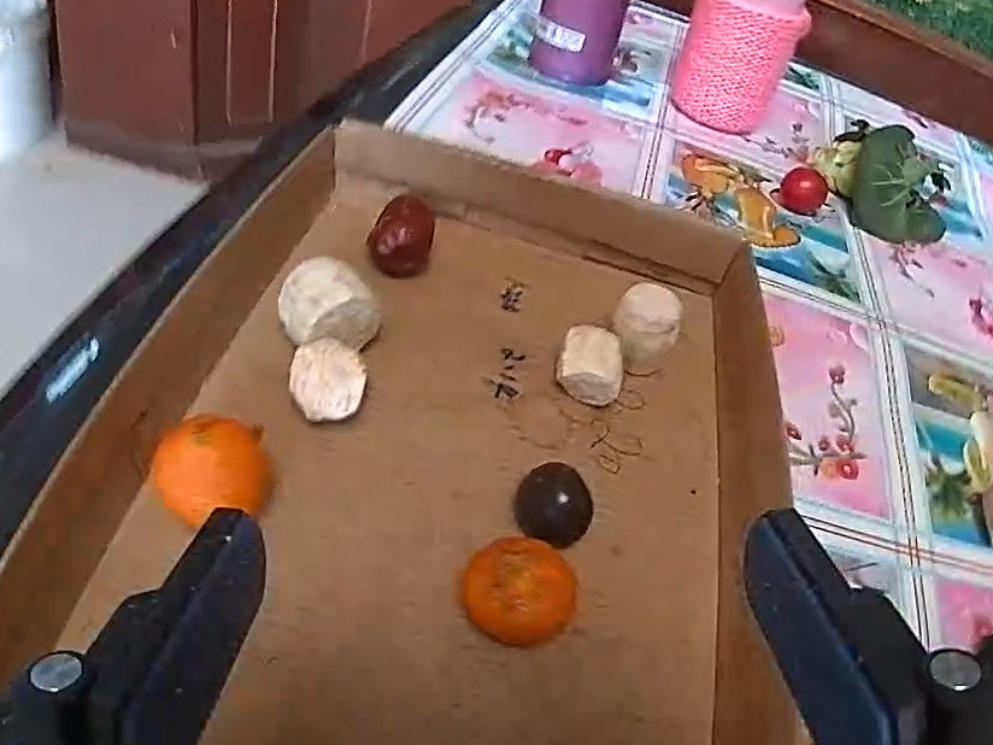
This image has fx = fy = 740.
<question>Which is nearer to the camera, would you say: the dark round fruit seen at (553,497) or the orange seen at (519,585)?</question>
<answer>The orange.</answer>
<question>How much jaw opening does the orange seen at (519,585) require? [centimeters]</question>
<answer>3.2 centimeters.</answer>
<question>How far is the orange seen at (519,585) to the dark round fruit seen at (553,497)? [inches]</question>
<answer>1.5 inches.</answer>
